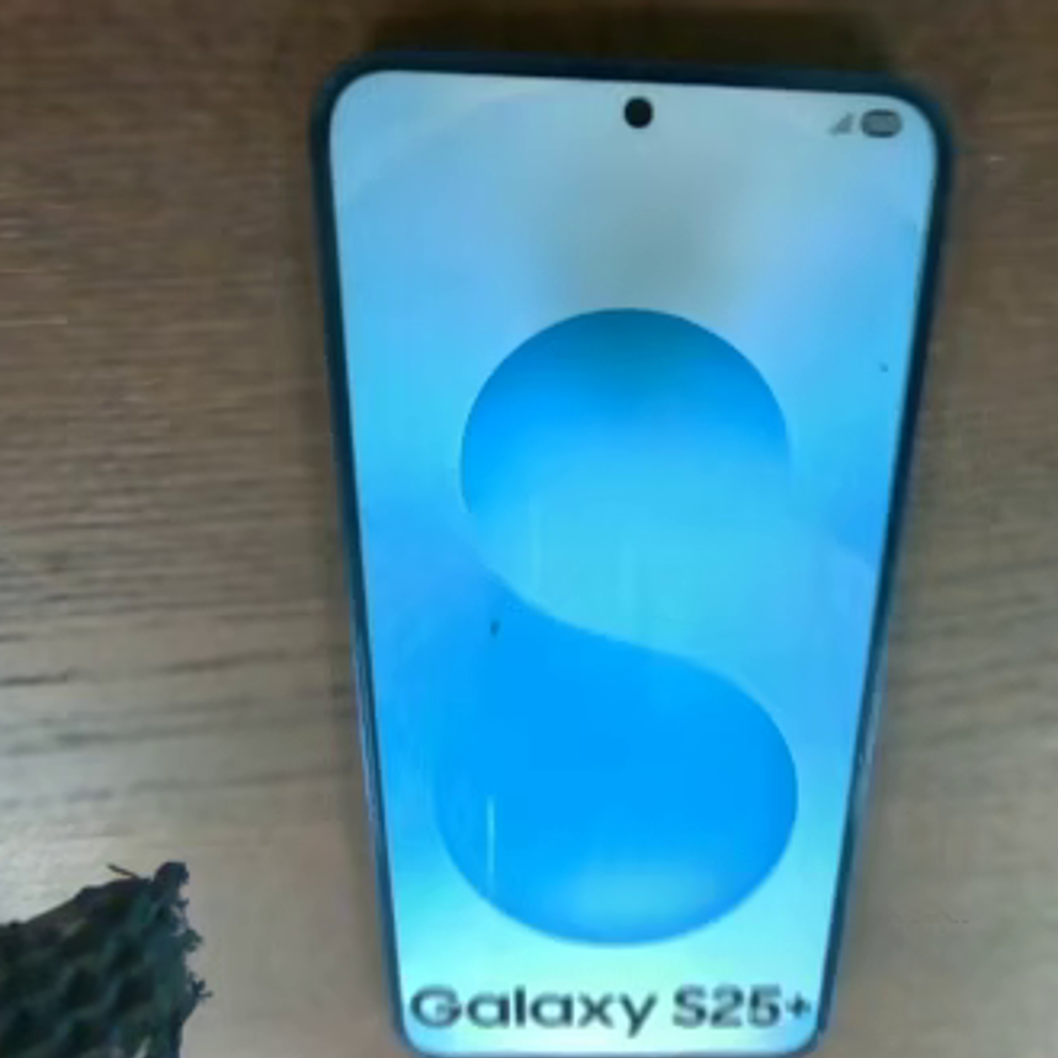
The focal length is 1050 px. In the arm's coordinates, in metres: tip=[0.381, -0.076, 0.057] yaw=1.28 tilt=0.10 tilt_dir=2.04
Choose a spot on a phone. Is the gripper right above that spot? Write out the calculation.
Phone: pixel (629, 242)
Going straight down, the gripper lands at: (650, 658)
Error right in the picture ≈ -0.002 m
Error up in the picture ≈ 0.057 m
Picture right, in the arm's axes = (cos(yaw), sin(yaw)) = (cos(1.28), sin(1.28)) = (0.287, 0.958)
Picture up, in the arm's axes = (-sin(yaw), cos(yaw)) = (-0.958, 0.287)
Move = error right · picture right + error up · picture up = -0.002 · (0.287, 0.958) + 0.057 · (-0.958, 0.287) = (-0.055, 0.014) m
New position = tip + move = (0.381, -0.076) + (-0.055, 0.014) = (0.326, -0.062) m
Distance to move = √((-0.055)² + 0.014²) = 0.057 m
Lined up (within 0.02 m)? 0.057 ≥ 0.02, so no
